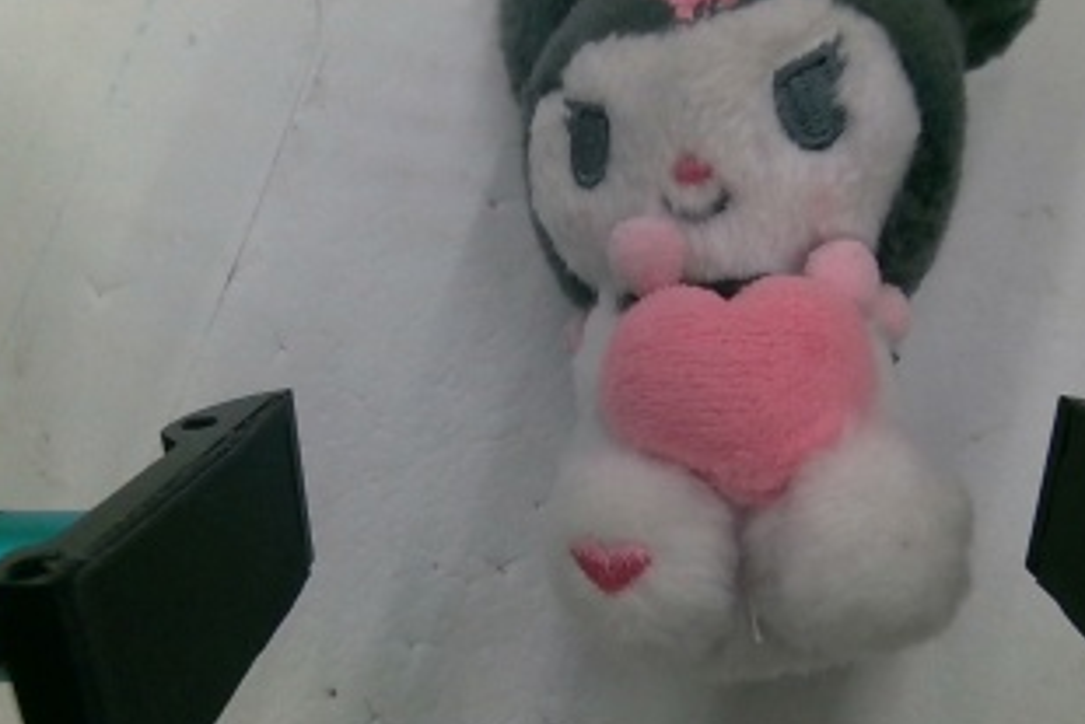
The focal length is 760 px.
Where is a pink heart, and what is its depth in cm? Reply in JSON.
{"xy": [736, 375], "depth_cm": 7.8}
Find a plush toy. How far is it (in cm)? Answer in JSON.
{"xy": [736, 89], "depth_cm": 8.7}
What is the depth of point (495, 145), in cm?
14.5
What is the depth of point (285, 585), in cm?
8.7
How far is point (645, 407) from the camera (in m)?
0.081
